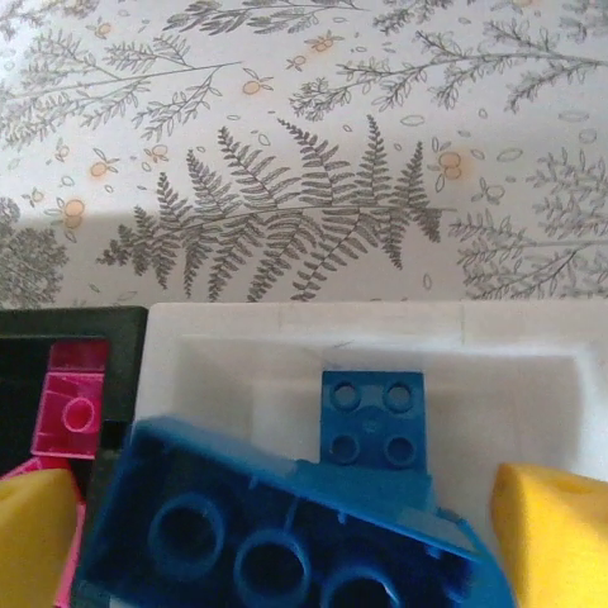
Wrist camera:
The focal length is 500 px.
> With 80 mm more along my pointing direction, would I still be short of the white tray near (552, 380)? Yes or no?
No.
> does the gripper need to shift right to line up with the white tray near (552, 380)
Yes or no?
Yes.
